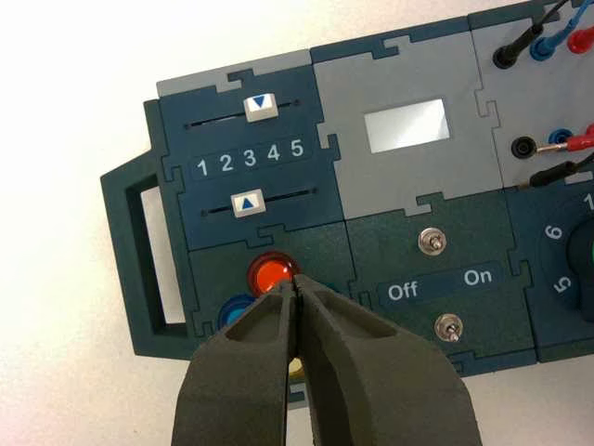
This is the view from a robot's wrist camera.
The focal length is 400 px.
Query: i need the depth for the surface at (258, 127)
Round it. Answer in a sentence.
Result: I'd estimate 25 cm.
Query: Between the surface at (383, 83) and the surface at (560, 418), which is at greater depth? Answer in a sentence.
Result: It would be the surface at (560, 418).
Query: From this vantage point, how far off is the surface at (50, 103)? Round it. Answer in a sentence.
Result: The camera is 33 cm from the surface at (50, 103).
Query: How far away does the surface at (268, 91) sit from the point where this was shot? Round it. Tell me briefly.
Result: Maybe 25 cm.
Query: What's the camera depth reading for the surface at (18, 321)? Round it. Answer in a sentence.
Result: The surface at (18, 321) sits about 33 cm away.
